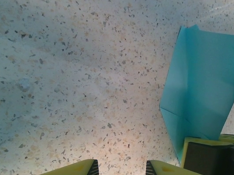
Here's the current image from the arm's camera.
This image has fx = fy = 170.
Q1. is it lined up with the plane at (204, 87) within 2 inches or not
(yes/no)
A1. no

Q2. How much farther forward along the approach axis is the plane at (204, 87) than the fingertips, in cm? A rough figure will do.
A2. Close to 11 centimetres.

